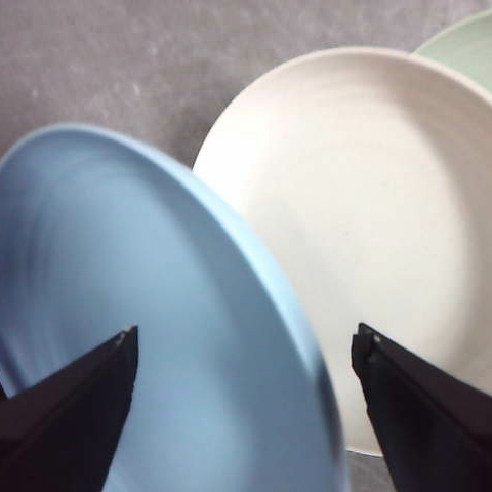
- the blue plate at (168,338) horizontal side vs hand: Left.
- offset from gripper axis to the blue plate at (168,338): 3.1 cm to the left; 2.8 cm down.
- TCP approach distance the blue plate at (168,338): 4.6 cm.
